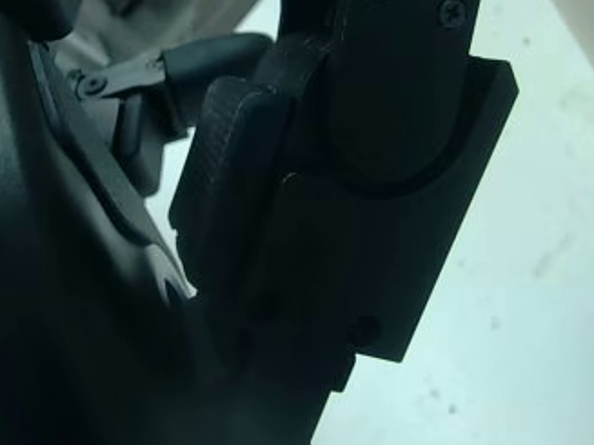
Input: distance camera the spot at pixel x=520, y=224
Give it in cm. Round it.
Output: Approximately 24 cm.
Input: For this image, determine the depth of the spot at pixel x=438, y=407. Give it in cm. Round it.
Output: About 24 cm from the camera.
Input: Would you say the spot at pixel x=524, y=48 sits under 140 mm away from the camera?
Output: no
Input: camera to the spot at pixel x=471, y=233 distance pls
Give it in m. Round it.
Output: Estimated at 0.25 m.
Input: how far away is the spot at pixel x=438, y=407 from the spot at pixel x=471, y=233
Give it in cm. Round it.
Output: They're about 7 cm apart.
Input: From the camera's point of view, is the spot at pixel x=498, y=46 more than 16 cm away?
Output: yes
